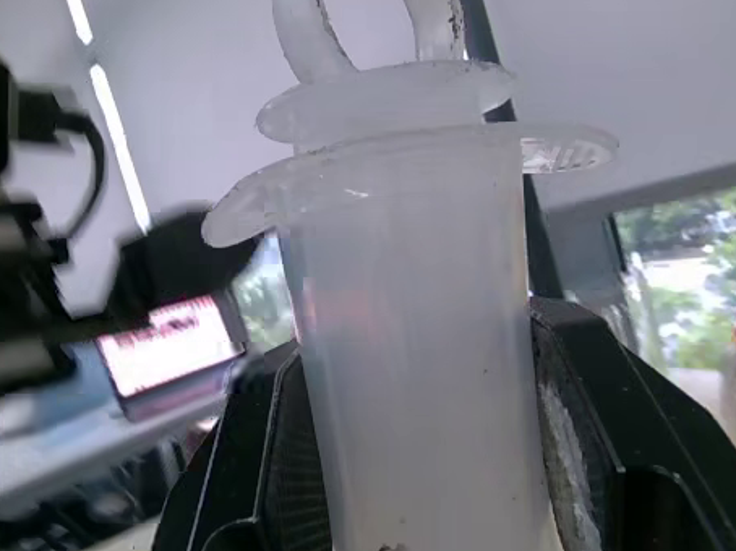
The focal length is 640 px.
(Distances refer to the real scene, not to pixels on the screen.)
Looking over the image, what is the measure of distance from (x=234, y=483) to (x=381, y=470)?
2.3 centimetres

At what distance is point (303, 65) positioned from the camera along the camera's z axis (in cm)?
8.6

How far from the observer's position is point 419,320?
0.256 ft

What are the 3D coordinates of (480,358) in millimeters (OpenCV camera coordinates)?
(14, 11, 80)

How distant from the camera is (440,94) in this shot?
0.080 metres

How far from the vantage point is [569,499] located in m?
0.076

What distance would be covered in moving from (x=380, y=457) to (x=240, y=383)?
0.068ft

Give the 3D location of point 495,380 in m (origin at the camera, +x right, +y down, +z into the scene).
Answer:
(0.016, 0.013, 0.081)

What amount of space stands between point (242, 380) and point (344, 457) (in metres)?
0.017

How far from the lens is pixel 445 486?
0.081m

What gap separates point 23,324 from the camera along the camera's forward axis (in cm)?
18.6

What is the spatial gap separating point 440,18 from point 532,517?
6.8 centimetres

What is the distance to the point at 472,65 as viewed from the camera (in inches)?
3.16

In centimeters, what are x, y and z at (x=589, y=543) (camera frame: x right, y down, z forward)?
(2.4, 2.9, 6.7)

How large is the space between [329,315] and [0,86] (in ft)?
0.525

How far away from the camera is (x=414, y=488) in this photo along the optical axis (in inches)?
3.19

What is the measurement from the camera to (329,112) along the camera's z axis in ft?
0.269
